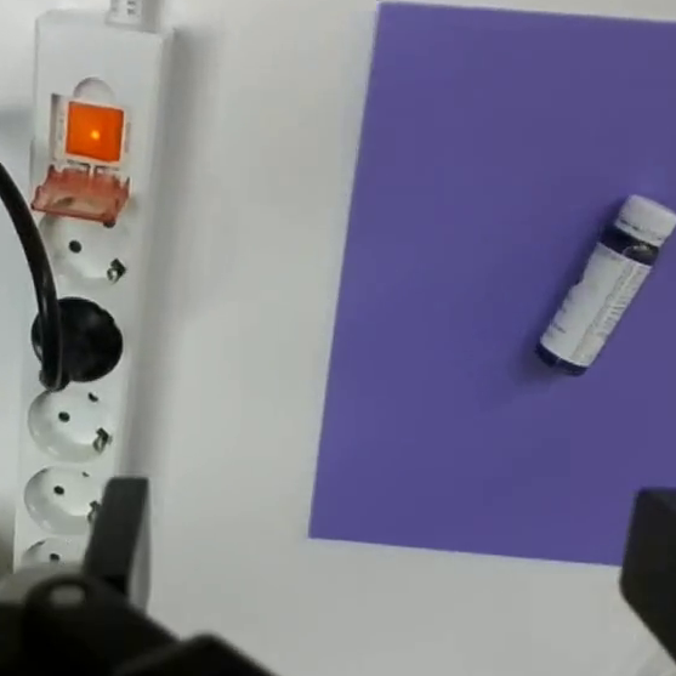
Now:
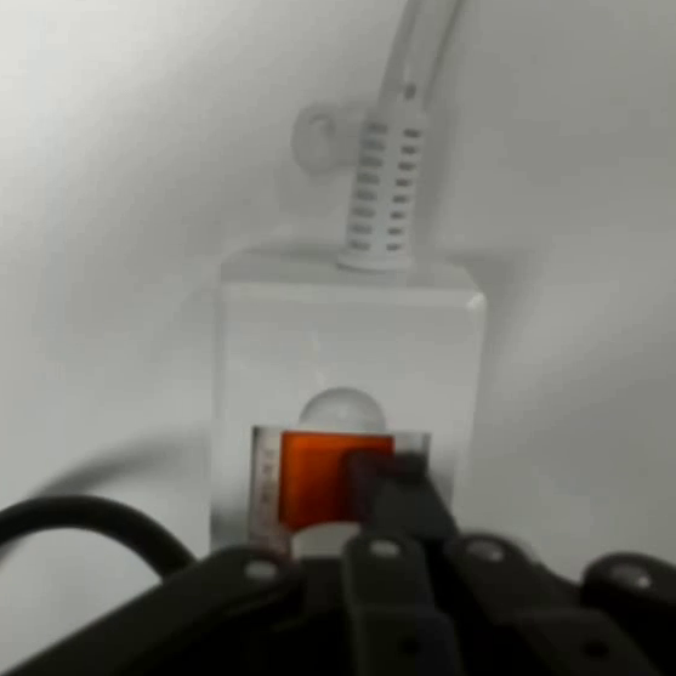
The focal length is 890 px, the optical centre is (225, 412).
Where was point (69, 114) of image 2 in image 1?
out of view
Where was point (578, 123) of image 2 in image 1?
out of view
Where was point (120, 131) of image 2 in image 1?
out of view
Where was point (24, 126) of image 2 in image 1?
out of view
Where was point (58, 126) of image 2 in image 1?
out of view
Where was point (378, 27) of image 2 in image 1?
out of view
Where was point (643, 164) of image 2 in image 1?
out of view
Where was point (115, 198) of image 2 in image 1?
out of view
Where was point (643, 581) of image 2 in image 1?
on the gripper
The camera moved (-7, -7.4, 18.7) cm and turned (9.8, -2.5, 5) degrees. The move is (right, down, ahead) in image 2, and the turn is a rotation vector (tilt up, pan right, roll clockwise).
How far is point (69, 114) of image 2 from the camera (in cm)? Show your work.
Same point in image 1: out of view, so can't triangulate
Depth by eye ≈ 18.5 cm
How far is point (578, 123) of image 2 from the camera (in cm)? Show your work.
Same point in image 1: out of view, so can't triangulate
Depth by eye ≈ 18.2 cm
